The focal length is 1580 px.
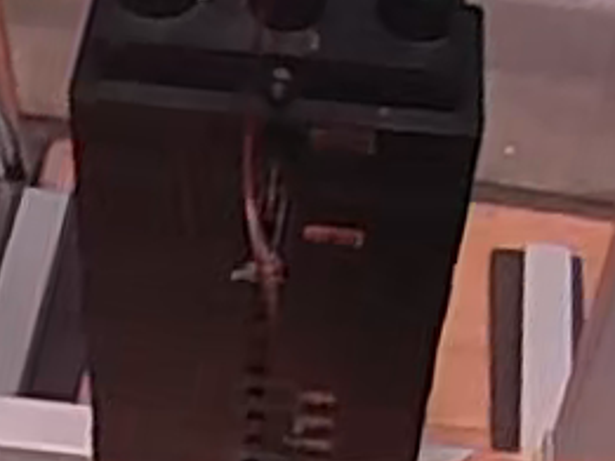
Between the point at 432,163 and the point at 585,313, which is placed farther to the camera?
the point at 585,313

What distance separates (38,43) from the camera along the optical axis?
1.79 meters

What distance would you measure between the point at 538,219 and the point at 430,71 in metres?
0.86

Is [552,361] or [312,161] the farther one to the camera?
[552,361]

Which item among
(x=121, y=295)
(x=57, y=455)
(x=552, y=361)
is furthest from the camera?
(x=552, y=361)

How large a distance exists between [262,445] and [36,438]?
9.19 inches

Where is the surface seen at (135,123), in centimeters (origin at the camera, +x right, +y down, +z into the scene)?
(-10.6, -6.6, 97.4)

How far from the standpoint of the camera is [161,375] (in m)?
1.14

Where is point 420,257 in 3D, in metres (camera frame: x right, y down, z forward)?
(0.076, 0.018, 1.068)

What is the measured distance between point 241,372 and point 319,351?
5.9cm

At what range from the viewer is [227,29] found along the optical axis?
95.0 centimetres

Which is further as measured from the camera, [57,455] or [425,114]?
[57,455]

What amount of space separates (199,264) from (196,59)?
15.6 cm

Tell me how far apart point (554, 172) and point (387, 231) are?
3.000 feet

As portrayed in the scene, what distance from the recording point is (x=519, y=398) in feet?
5.73

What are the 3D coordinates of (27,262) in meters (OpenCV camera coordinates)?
(-0.308, 0.035, 1.735)

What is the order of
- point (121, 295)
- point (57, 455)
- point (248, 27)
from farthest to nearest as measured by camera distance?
point (57, 455) → point (121, 295) → point (248, 27)

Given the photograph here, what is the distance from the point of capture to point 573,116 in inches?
76.51

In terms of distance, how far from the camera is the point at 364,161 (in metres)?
0.97

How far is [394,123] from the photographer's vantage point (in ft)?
3.18

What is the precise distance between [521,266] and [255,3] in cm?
87.0

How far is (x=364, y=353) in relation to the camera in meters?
1.15

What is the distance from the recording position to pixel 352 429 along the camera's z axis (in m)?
1.21
